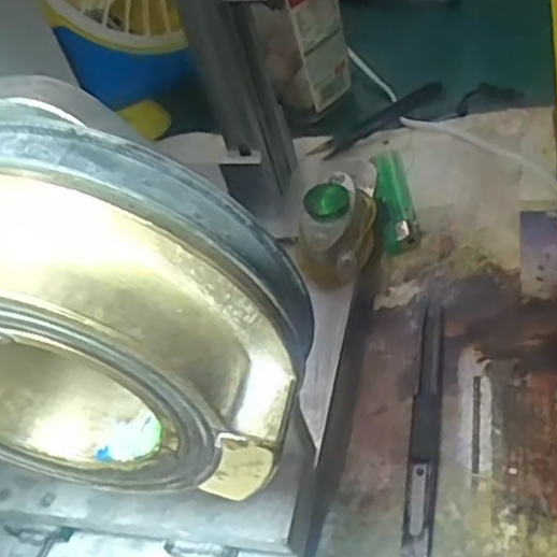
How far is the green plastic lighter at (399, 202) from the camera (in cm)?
41.2
